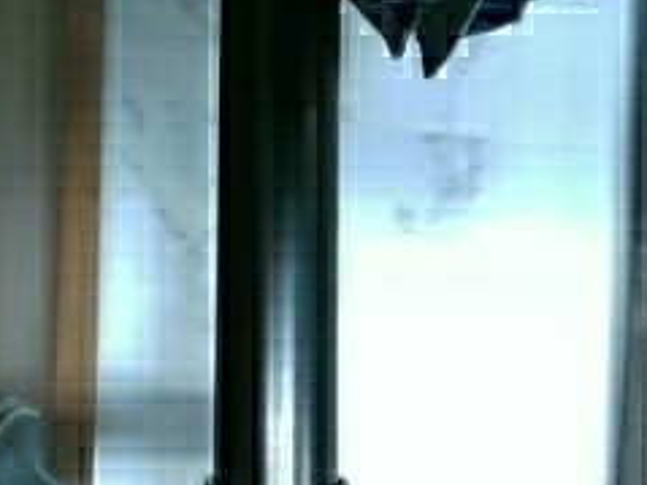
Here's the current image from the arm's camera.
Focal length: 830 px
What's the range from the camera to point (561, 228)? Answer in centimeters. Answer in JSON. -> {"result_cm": 21}
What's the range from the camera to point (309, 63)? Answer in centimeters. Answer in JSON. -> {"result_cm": 12}
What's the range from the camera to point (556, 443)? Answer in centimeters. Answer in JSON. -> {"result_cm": 21}
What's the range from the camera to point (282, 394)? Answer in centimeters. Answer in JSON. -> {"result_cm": 12}
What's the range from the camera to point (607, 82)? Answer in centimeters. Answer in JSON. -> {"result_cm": 22}
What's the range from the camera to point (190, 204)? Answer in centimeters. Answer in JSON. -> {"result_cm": 20}
